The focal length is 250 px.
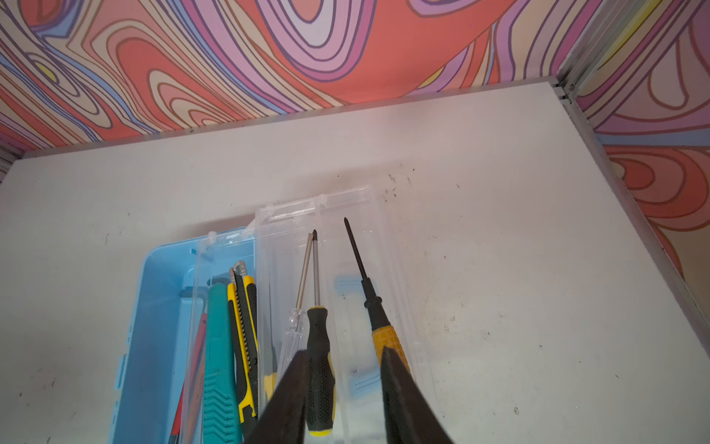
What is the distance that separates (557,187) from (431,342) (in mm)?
287

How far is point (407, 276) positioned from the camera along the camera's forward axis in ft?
1.125

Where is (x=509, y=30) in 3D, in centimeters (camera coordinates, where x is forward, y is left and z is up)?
(41.2, -27.9, 29.7)

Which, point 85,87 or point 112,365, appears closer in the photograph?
point 112,365

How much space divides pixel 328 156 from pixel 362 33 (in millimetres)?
195

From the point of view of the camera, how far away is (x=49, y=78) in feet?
1.473

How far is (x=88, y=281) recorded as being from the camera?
406 millimetres

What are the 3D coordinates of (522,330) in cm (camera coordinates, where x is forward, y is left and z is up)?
(30.0, -21.9, -12.3)

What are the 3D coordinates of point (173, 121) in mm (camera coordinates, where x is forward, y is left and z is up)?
(536, 361, 201)

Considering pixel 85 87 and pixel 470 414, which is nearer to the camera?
pixel 470 414

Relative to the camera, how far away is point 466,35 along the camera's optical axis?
417 mm

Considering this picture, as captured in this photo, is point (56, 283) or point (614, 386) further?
point (56, 283)

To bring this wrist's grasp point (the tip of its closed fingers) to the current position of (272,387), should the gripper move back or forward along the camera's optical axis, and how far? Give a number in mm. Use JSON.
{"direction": "forward", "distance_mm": 131}

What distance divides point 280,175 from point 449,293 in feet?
1.057

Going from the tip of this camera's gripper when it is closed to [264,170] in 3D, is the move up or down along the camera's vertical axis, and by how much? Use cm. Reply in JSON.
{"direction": "up", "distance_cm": 13.6}

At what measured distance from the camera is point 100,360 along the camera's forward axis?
351 millimetres

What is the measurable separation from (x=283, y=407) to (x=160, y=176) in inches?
21.50

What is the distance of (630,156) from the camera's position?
15.53 inches

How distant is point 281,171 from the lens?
447 millimetres

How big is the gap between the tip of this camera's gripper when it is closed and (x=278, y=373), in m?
0.134

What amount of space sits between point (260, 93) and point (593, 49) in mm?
590

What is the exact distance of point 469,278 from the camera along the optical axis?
0.331 meters

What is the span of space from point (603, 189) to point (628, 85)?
0.572ft

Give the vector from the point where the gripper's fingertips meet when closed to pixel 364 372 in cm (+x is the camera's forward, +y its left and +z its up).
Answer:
(20.7, -2.9, -12.2)

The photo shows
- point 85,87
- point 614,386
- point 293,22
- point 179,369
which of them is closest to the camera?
point 614,386

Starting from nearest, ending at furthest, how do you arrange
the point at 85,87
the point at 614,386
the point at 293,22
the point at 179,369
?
the point at 614,386
the point at 179,369
the point at 293,22
the point at 85,87

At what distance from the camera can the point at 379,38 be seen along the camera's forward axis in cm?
41.7
